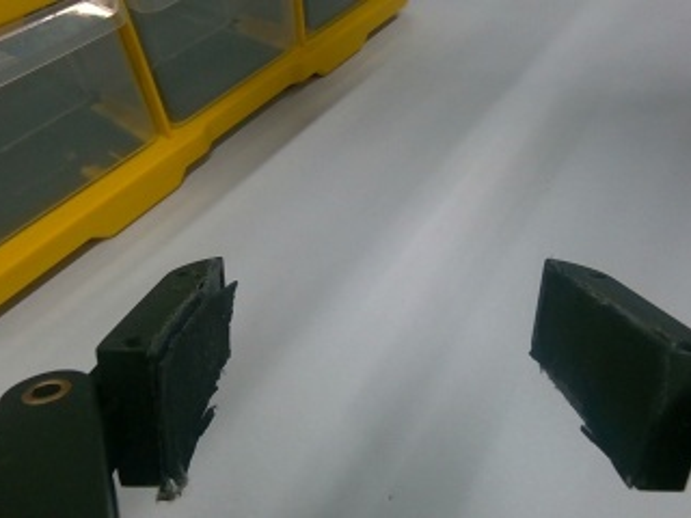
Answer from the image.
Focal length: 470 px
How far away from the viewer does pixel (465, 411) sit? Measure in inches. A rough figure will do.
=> 8
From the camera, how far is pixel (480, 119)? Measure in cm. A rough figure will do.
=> 31
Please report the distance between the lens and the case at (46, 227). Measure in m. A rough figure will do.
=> 0.23
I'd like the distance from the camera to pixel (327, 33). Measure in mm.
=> 332
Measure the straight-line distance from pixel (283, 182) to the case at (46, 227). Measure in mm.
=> 124
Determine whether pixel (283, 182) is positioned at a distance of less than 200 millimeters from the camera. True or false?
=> false
